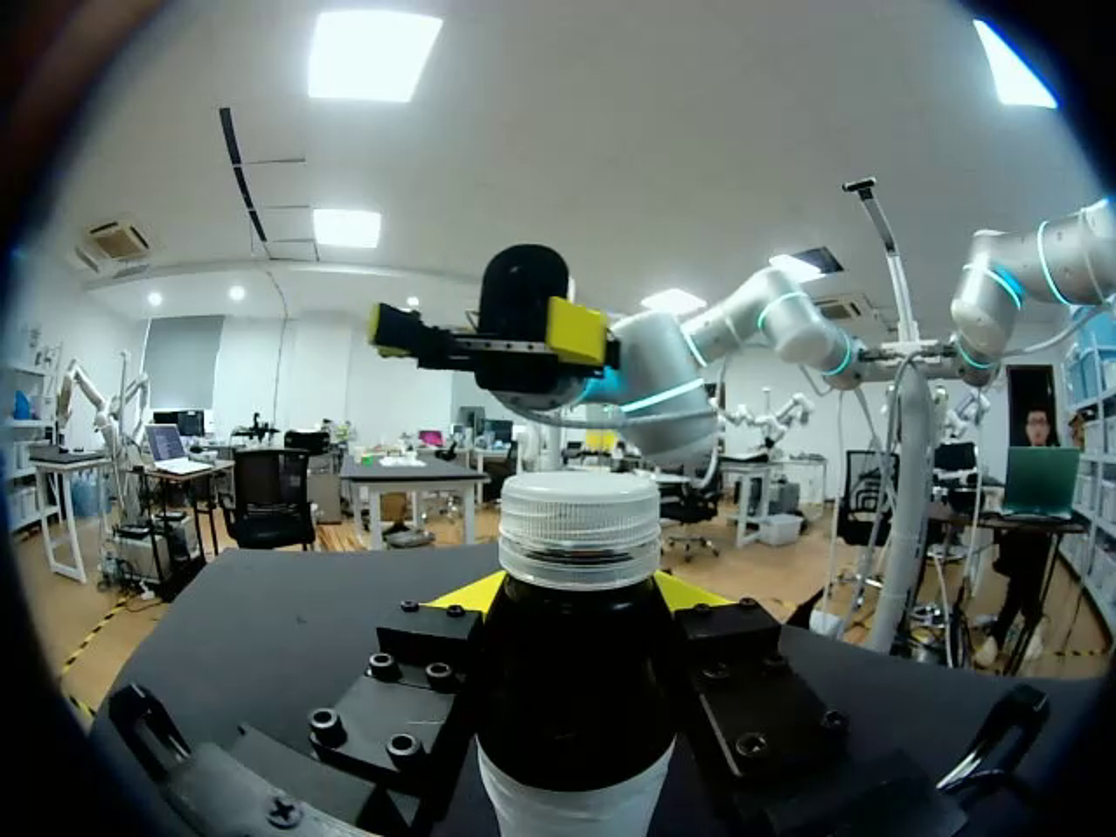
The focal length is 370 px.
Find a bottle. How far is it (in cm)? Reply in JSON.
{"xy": [576, 700], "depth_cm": 7.6}
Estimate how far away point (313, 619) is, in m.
0.308
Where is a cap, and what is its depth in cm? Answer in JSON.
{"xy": [579, 529], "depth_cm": 8.7}
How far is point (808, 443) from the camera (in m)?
4.737
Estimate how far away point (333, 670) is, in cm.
23.3
